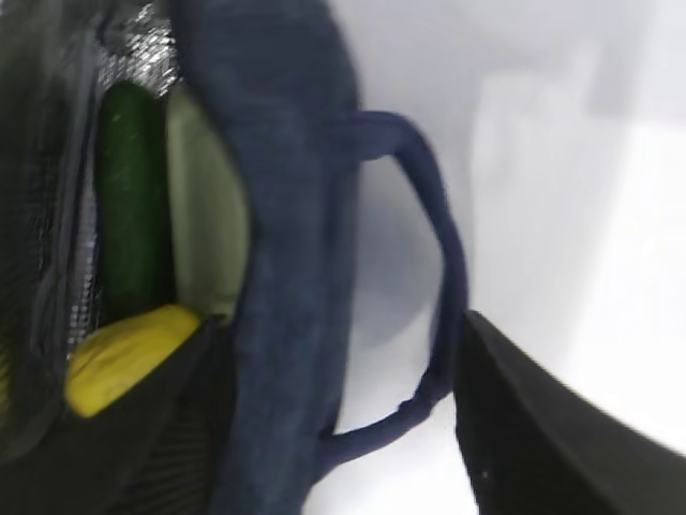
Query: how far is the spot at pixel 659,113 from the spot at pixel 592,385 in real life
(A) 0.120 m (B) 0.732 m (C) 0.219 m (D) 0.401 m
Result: A
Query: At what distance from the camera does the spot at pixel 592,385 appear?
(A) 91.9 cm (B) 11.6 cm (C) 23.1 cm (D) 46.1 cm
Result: C
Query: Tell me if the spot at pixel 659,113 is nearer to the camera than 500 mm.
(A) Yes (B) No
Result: A
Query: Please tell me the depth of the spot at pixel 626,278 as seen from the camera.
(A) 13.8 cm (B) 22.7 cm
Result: B
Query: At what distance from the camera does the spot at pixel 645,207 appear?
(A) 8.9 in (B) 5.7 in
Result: A
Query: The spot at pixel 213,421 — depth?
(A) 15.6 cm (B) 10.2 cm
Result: B
